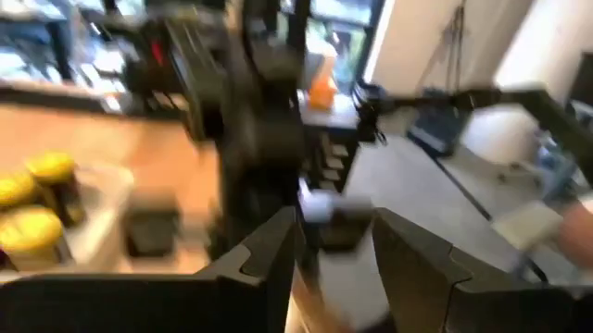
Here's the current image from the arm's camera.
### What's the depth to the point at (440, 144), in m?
approximately 3.10 m

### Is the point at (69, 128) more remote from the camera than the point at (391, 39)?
no

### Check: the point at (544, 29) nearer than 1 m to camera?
no

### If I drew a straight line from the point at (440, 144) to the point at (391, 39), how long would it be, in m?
approximately 1.33 m

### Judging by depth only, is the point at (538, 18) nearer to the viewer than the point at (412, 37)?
yes

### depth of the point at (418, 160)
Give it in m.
approximately 2.94 m

